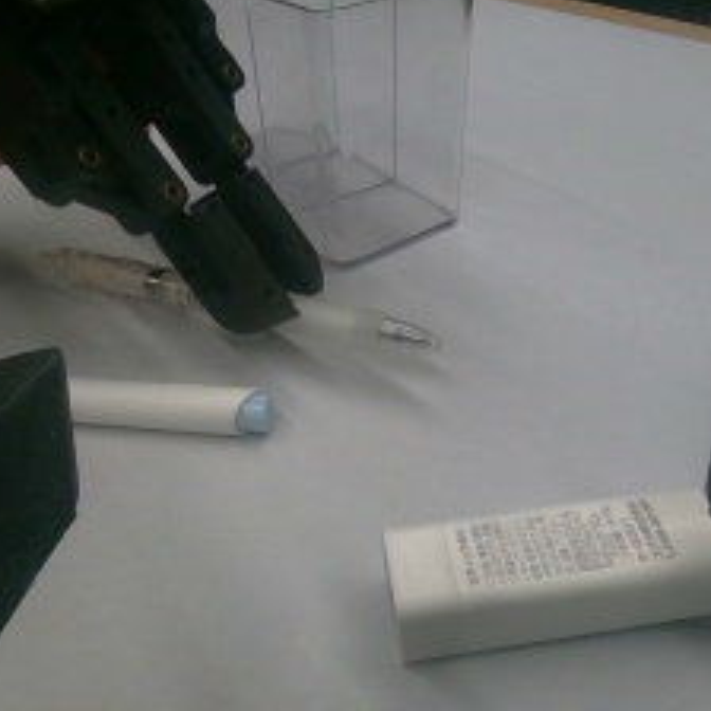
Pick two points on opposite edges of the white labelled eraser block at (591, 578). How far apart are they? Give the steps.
Physical size ≈ 2.4 cm
Edges: (580, 501), (599, 633)
Size in the image = sqrt((599 - 580)^2 + (633 - 501)^2) = 133 px
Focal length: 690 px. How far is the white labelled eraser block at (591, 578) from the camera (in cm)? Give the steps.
Distance = focal length * physical size / size in the image = 690 * 2.4 / 133 = 12.5 cm
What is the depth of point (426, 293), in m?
0.230
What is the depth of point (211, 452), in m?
0.182
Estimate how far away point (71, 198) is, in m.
0.171
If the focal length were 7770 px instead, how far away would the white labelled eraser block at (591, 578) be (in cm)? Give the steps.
Distance = focal length * physical size / size in the image = 7770 * 2.4 / 133 = 140.2 cm
